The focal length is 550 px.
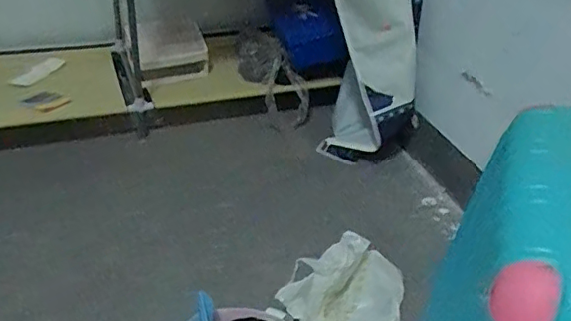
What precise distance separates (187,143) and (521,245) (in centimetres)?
119.1

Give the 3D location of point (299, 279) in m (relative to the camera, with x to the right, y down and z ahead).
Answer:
(0.029, 0.239, 1.111)

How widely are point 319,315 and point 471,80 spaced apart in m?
0.71

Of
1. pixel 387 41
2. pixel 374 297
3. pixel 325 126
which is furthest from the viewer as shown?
pixel 325 126

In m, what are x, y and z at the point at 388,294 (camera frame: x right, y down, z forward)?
(0.214, 0.278, 1.148)

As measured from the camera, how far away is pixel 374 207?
1.62 meters

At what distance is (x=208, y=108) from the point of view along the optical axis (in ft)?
5.28

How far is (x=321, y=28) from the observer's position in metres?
1.62

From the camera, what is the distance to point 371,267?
1.18 metres

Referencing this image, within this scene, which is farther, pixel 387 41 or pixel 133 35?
pixel 133 35

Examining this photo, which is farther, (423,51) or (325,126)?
(325,126)

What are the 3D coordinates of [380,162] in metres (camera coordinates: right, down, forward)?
(0.274, 0.007, 1.594)

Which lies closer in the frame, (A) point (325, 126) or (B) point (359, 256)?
(B) point (359, 256)

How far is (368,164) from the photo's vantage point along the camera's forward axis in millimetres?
1603

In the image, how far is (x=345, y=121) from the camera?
5.330 ft

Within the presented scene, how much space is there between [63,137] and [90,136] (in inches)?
2.53

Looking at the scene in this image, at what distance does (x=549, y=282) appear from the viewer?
0.46 meters

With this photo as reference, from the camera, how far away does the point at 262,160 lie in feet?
5.45

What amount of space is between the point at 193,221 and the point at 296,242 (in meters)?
0.31

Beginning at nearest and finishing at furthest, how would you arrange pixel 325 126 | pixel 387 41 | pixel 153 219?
pixel 387 41 < pixel 153 219 < pixel 325 126

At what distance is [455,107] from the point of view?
1467 millimetres

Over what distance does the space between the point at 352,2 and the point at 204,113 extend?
54.1 centimetres

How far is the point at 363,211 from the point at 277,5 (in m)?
0.65
